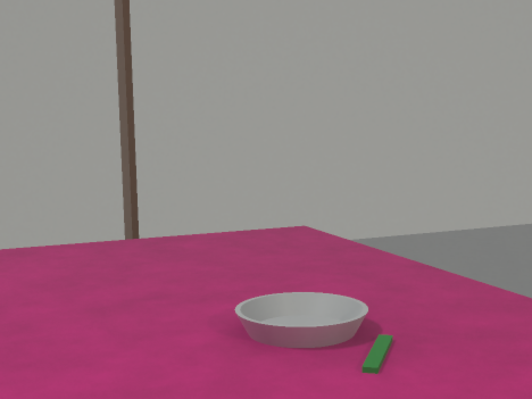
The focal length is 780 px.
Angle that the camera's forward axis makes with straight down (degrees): 83
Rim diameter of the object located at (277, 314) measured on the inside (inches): 3.8
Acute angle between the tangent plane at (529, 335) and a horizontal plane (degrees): 0
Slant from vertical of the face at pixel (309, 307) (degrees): 28
